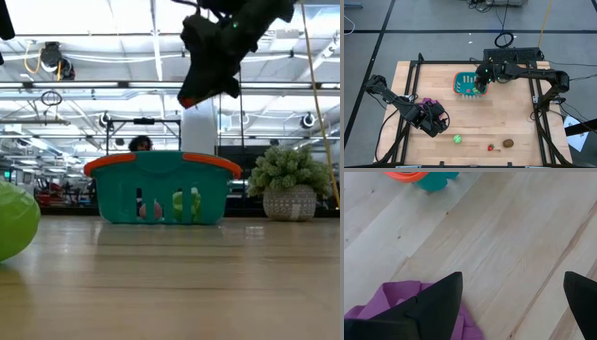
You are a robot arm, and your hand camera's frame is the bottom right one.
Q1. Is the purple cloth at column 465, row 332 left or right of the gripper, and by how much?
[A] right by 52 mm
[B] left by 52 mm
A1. B

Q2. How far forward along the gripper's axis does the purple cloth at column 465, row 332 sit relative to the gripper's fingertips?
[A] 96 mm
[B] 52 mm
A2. A

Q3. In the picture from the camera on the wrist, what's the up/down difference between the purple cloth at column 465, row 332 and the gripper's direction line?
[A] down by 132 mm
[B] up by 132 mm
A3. A

